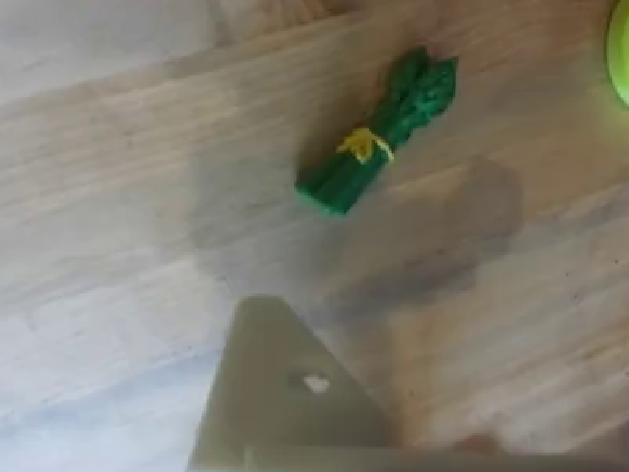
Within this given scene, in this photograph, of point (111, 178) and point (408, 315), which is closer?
point (111, 178)

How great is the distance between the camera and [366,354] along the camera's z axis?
1.103 feet

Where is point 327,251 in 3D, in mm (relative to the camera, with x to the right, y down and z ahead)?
(8, 9, 322)

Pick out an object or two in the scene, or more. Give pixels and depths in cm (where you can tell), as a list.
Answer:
- holder (287, 393)
- green vegetable (374, 133): 30.1 cm

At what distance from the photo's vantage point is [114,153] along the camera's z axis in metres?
0.294

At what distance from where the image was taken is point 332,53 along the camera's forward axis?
30.5 centimetres

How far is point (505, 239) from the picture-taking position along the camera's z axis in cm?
34.1

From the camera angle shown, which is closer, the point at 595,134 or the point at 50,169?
the point at 50,169

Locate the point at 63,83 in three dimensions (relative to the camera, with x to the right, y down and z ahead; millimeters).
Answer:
(-116, -71, 285)

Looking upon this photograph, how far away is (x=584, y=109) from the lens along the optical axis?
336 mm

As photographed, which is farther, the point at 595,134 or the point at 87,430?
the point at 595,134

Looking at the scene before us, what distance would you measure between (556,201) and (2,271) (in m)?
0.308

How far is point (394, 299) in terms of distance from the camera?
33.4 cm

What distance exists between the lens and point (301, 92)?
1.001 feet

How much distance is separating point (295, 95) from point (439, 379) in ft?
0.628

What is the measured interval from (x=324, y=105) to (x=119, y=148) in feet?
0.346

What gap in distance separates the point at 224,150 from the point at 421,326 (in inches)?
6.03

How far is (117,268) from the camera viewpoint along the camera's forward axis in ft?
0.994
